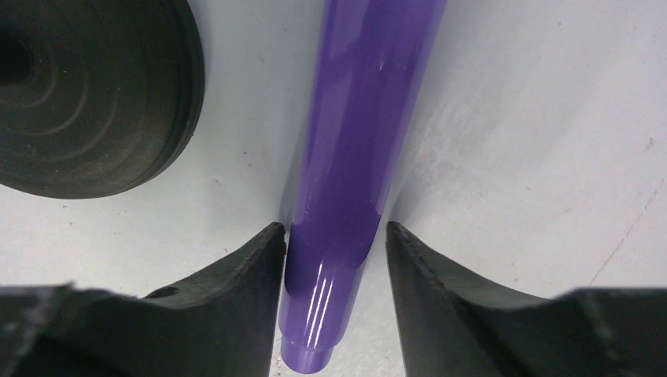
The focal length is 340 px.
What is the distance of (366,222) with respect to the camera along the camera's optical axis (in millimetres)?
120

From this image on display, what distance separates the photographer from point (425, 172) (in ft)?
0.462

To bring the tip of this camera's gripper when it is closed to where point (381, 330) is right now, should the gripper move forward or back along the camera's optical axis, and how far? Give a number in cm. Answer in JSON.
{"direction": "forward", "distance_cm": 2.7}

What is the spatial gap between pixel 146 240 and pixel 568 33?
0.628ft

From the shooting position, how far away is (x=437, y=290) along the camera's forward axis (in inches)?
2.97

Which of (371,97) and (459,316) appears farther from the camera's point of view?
(371,97)

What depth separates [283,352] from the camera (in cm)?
15.2

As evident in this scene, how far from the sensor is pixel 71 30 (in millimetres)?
105

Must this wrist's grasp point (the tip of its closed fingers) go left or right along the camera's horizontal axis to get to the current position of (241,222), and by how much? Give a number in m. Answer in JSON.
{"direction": "left", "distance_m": 0.042}

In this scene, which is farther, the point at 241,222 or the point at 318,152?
the point at 241,222

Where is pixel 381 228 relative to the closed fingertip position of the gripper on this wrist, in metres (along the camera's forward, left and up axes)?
(0.002, -0.021, 0.000)

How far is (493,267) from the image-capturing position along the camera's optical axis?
15.9cm

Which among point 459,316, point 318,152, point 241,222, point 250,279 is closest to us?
point 459,316

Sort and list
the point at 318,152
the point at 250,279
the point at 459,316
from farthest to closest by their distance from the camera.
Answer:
the point at 318,152 > the point at 250,279 > the point at 459,316

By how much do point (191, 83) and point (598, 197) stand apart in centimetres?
17.1

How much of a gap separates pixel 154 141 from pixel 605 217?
19.0cm

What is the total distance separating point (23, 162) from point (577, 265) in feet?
0.781

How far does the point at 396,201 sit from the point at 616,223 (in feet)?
0.327

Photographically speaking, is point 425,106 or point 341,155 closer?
point 341,155

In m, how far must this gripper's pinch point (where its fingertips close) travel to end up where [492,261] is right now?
0.076

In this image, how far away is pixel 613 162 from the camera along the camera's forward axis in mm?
138

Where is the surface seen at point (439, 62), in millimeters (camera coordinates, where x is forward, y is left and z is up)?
(124, -38, 47)

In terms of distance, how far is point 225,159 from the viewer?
0.139 metres

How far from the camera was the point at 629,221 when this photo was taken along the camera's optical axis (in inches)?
5.86

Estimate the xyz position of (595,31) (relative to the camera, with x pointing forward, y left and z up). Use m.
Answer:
(0.119, -0.092, 0.056)

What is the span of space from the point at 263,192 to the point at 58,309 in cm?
11.3

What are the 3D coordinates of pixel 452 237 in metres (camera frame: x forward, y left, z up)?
(0.153, -0.053, -0.022)
